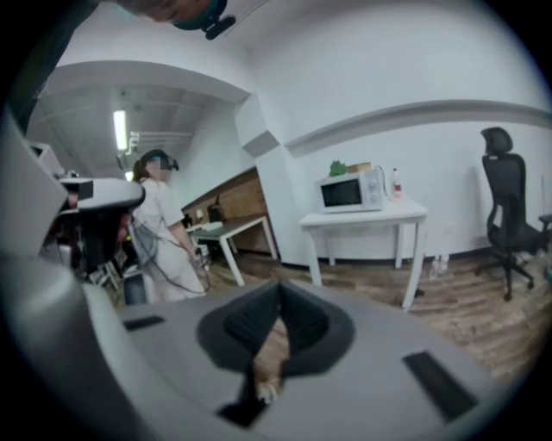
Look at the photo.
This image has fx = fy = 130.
Could you estimate how far the surface at (199, 138) is from the camera? -> 7.2 ft
For my depth test, please say which of the surface at (230, 180) and the surface at (385, 185) is the farther object. -> the surface at (230, 180)
Find the real distance, not the image one, between the surface at (385, 185) and the surface at (388, 154). -> 0.9 ft
How far off is the surface at (232, 101) from whoever took this picture? -> 3.6 ft
